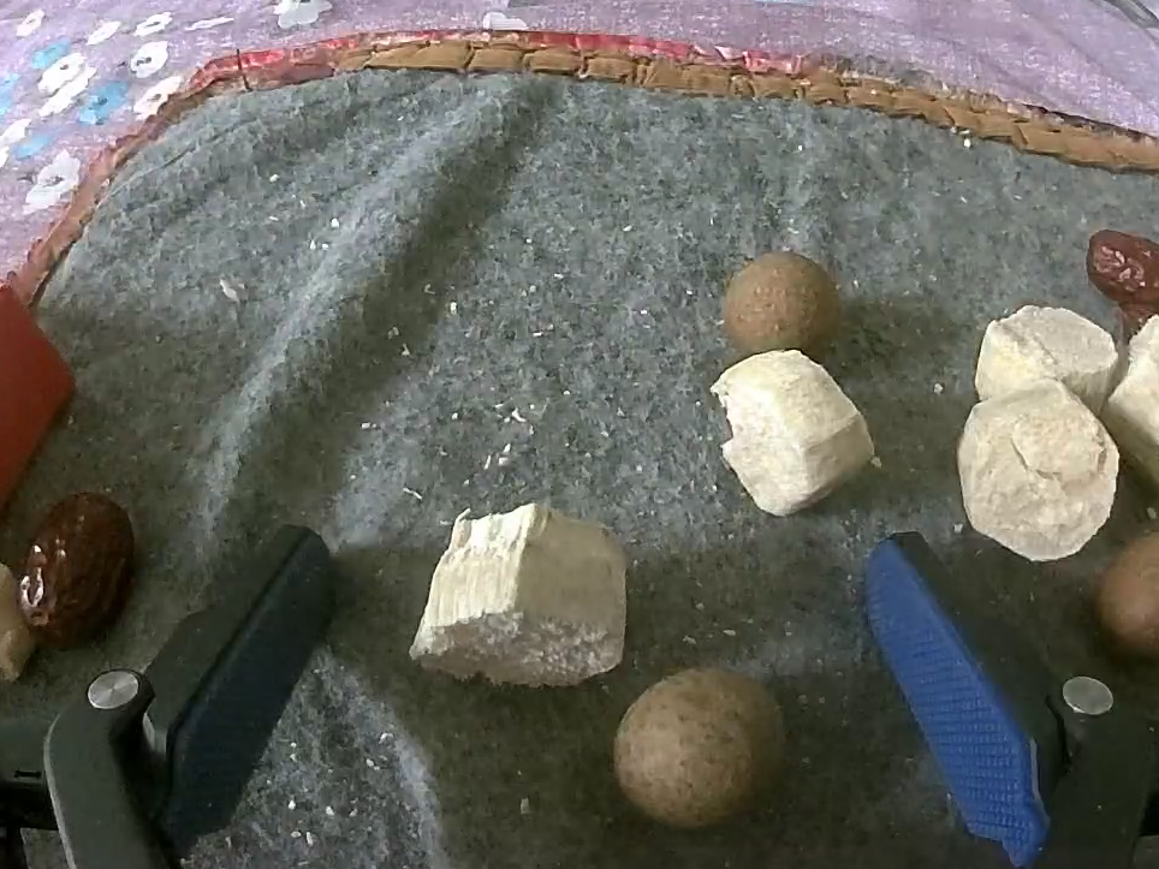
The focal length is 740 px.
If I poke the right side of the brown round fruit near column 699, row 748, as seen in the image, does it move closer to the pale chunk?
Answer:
yes
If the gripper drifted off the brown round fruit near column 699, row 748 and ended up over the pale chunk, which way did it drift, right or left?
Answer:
left
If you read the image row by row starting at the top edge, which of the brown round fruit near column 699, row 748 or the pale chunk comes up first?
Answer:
the pale chunk
